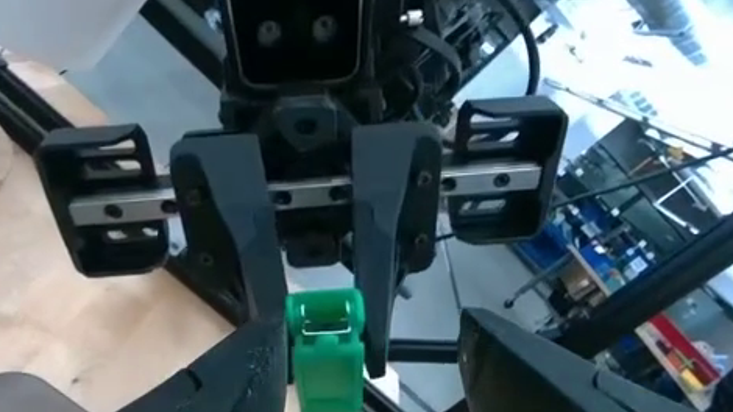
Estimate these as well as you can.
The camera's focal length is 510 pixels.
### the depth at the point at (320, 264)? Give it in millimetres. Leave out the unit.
208

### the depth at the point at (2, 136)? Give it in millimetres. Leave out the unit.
451

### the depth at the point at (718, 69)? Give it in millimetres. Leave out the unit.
4189

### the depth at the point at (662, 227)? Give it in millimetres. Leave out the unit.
4838

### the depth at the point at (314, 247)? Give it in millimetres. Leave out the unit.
201

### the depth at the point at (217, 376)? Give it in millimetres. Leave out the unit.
69

